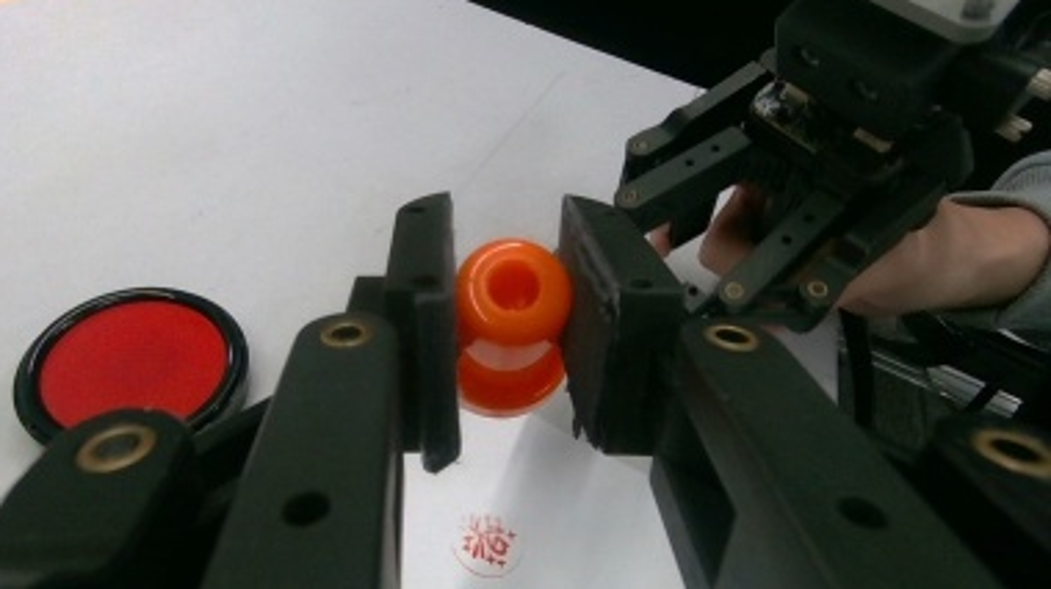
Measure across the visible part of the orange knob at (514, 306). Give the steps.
Real span: about 2.9 cm
Edges: (514, 241), (514, 413)
Span in the image = 413 - 241 = 172 px
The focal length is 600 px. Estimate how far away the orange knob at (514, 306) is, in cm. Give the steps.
Depth = focal length * real span / span in the image = 600 * 2.9 / 172 = 10.1 cm
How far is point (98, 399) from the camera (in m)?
0.185
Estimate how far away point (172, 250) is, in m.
0.247
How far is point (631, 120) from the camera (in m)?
0.402
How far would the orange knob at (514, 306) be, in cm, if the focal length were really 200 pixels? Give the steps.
Depth = focal length * real span / span in the image = 200 * 2.9 / 172 = 3.4 cm
